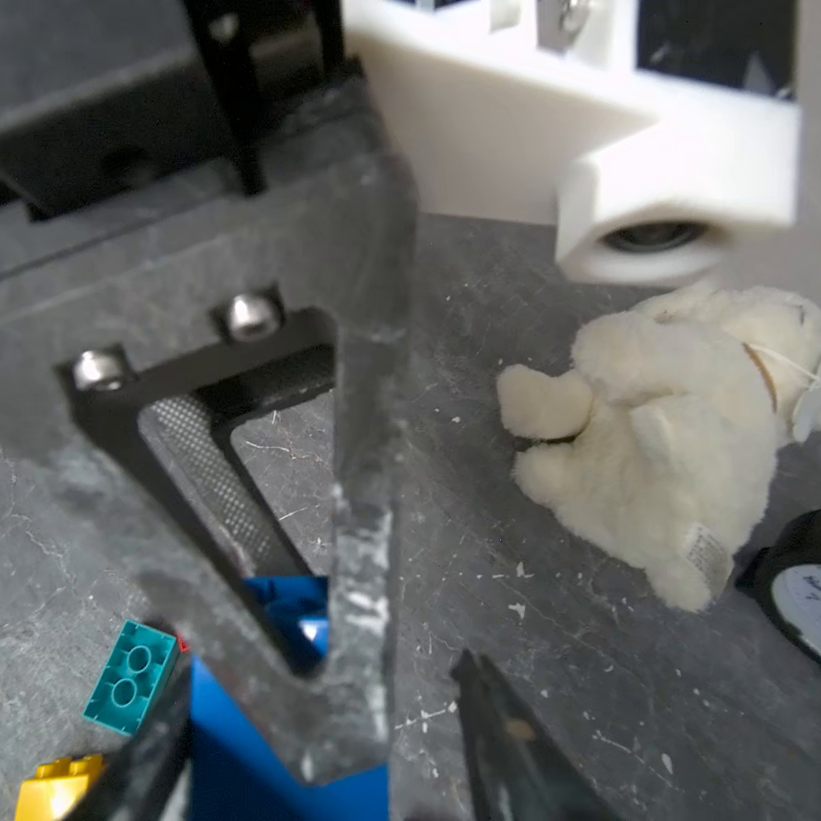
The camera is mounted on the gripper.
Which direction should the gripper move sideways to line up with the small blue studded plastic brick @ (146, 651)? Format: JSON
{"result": "left"}

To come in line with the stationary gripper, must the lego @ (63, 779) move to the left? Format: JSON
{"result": false}

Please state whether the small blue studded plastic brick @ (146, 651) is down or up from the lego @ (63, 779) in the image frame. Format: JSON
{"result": "up"}

